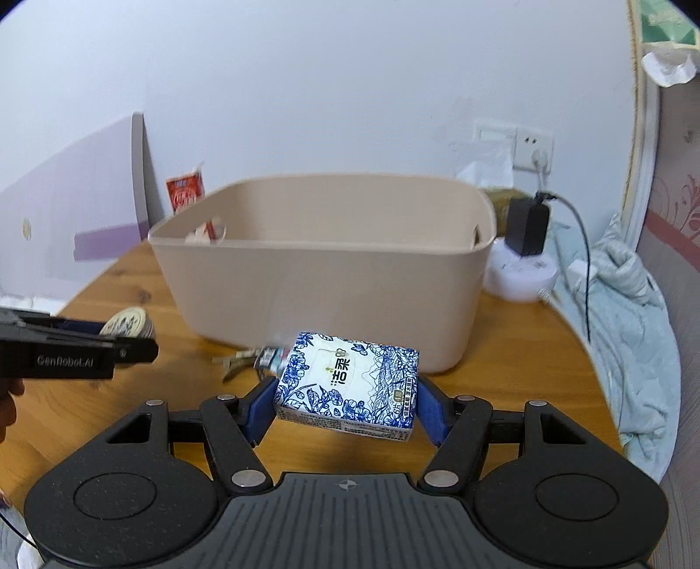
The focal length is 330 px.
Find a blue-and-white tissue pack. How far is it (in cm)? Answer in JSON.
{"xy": [336, 384], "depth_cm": 12.9}
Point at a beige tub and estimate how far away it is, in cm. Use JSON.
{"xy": [365, 258], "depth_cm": 19.4}
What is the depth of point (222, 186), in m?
0.716
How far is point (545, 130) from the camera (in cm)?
51.0
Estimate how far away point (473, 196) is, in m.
0.308
